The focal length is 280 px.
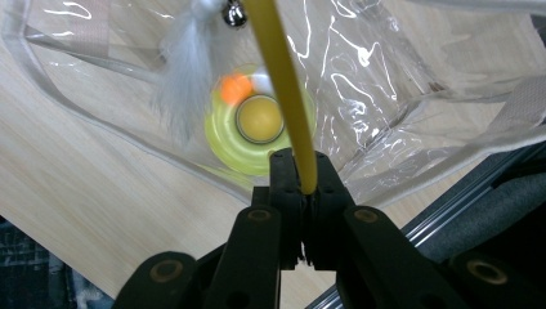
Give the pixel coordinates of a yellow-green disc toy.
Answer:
(232, 146)

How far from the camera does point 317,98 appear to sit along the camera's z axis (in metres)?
0.318

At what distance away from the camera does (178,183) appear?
1.034 ft

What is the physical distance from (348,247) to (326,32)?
0.936ft

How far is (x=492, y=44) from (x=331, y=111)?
0.700 feet

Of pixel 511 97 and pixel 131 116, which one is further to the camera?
pixel 131 116

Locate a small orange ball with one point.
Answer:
(235, 89)

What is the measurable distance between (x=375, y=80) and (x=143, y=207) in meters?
0.302

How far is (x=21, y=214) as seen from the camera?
299 mm

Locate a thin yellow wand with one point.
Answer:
[283,83]

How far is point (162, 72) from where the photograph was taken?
11.24 inches

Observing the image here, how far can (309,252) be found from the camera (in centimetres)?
8.4

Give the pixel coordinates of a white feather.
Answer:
(183, 77)

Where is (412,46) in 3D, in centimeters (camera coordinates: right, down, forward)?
(16.1, -12.3, 32.0)

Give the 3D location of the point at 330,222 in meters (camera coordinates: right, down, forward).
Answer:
(0.016, 0.019, 0.079)

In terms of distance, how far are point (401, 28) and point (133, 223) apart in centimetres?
37.6

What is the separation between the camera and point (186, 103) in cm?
29.1

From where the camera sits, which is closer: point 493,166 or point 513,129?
point 513,129

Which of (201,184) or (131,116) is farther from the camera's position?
(201,184)

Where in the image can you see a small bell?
(235, 13)

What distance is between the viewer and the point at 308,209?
0.085 metres

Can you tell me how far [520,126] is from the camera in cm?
15.8
